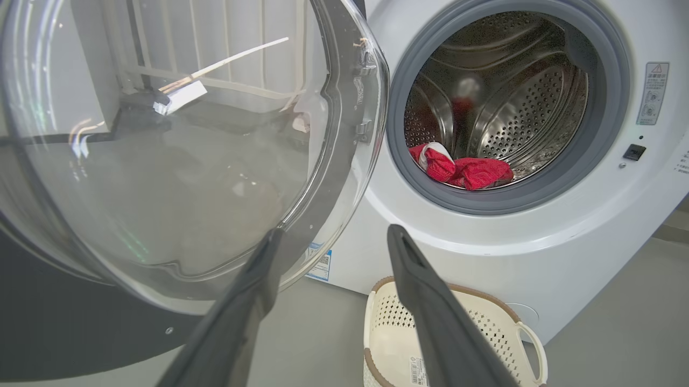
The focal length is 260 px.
Operator: Can you tell whether the red fabric at (479, 172) is broader than 4 centimetres? Return JSON.
Robot: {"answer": true}
Operator: Can you tell how far the washing machine at (546, 78) is from the camera? (Unit: centimeters) A rough figure will do. Return JSON.
Robot: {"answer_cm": 61}
Operator: what's the real distance the red fabric at (479, 172) to the washing machine at (546, 78)
(Unit: centimeters) A rough figure will do. Return JSON.
Robot: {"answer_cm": 35}
Operator: What's the camera depth reading for the red fabric at (479, 172)? (Unit: centimeters) A rough figure will do. Return JSON.
Robot: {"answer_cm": 50}
